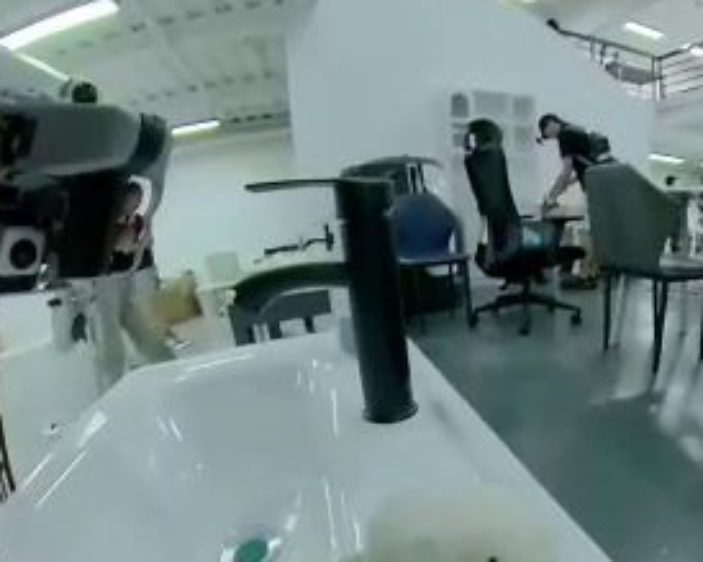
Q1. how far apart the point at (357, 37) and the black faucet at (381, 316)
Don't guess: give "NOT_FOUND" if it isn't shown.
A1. Roughly 3.69 m

